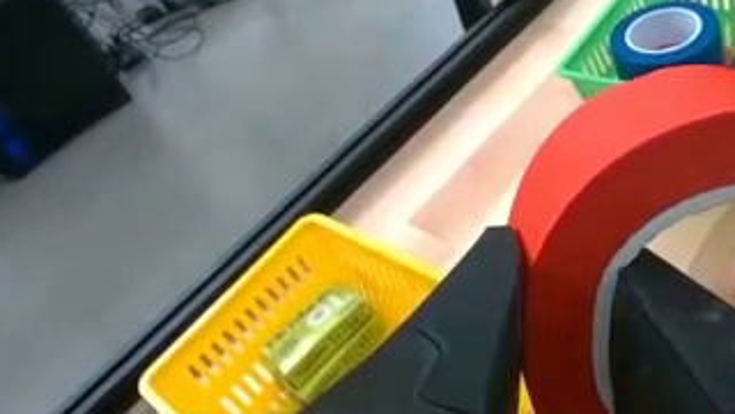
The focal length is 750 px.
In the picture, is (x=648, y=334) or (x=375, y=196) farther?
(x=375, y=196)

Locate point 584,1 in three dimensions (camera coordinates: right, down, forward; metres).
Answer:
(0.160, -0.152, 0.523)

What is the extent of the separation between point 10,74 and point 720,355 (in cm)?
300.7

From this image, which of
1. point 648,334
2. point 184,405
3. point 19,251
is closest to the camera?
point 648,334

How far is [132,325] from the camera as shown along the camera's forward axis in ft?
6.587

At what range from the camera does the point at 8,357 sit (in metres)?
2.124

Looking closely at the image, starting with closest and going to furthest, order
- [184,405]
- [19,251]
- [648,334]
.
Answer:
[648,334] → [184,405] → [19,251]

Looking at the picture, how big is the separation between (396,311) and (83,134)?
2.757 m

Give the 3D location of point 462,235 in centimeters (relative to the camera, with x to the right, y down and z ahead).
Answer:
(5.4, 1.6, 41.3)

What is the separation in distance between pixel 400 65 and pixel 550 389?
7.698ft

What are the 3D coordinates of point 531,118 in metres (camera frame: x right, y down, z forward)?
(0.103, -0.055, 0.456)

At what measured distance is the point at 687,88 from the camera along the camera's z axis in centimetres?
8.6

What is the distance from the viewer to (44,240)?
8.118 ft

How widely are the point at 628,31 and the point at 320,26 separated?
2.501 m

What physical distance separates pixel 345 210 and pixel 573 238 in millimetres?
385

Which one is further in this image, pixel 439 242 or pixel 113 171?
pixel 113 171

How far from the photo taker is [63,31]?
2.814m

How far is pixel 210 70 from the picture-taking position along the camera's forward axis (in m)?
2.886

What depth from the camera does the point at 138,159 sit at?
8.595 feet

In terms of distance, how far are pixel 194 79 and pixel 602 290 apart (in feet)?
9.580

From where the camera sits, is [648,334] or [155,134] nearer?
[648,334]

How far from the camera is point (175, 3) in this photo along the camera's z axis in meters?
3.456

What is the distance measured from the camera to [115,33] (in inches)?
128.38
